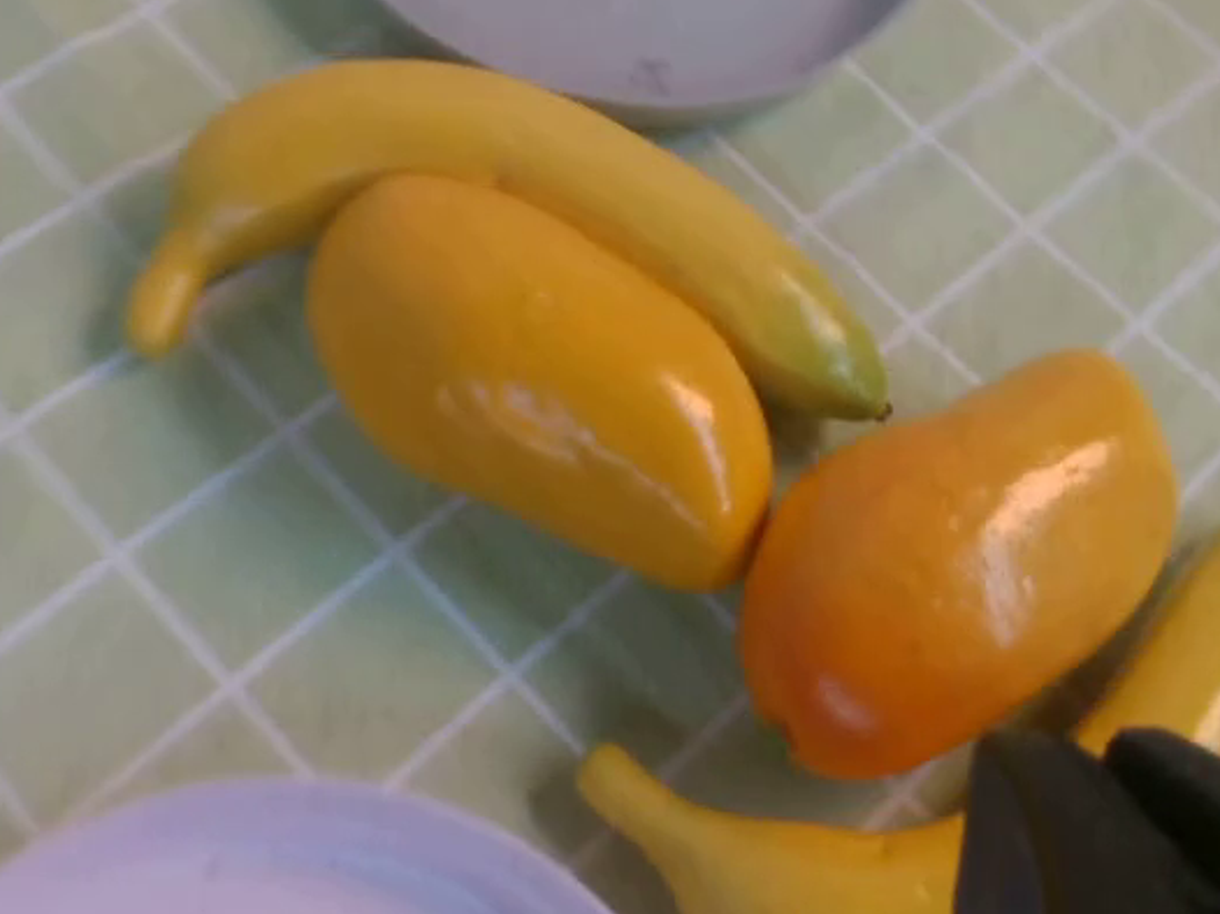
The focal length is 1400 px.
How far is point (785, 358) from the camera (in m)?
0.321
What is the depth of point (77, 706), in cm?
30.4
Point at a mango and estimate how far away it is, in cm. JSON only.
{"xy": [954, 560], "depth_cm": 27.6}
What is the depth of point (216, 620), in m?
0.314
